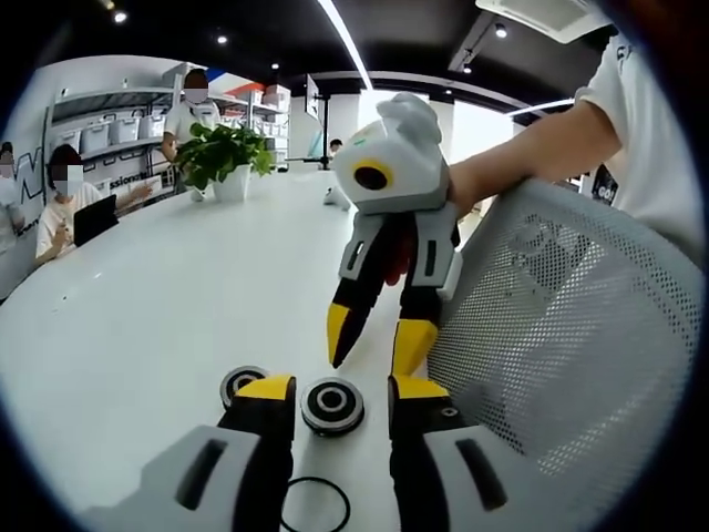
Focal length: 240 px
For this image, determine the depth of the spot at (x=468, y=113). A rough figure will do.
About 427cm
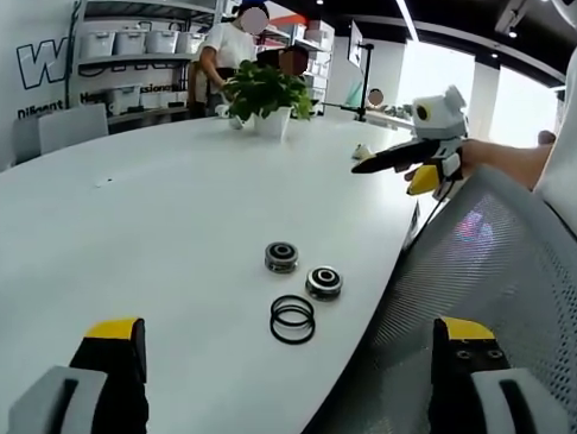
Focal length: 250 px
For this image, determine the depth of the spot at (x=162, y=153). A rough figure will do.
About 67cm
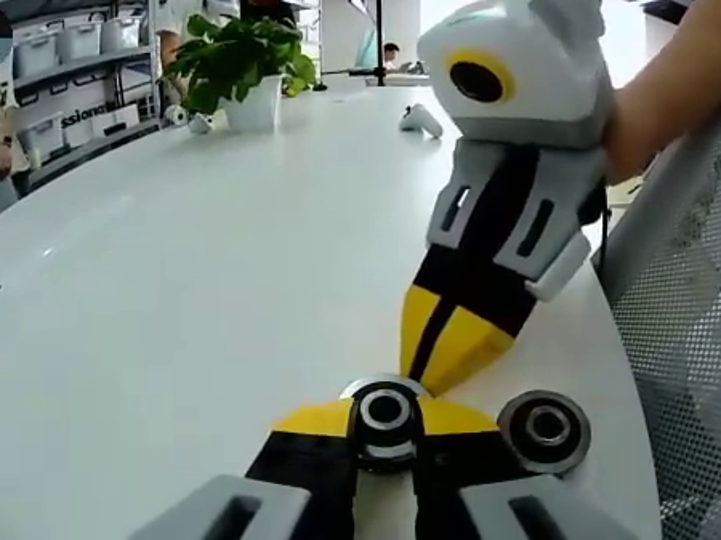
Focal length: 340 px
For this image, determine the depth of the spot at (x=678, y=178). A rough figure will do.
About 16cm
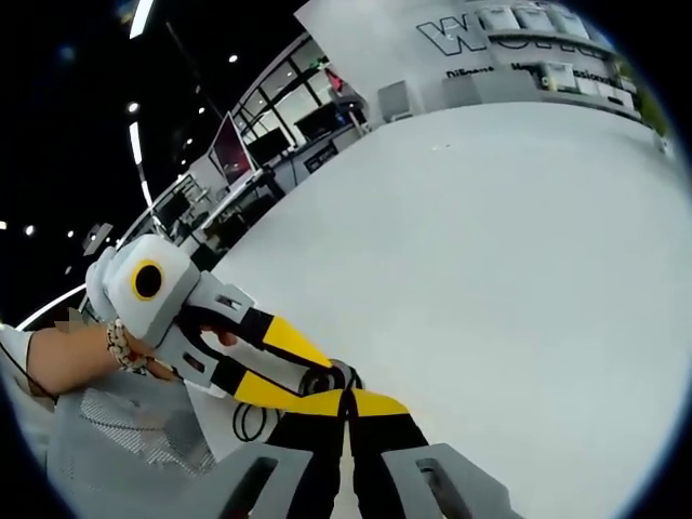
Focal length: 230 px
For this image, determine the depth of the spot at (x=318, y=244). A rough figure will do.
About 31cm
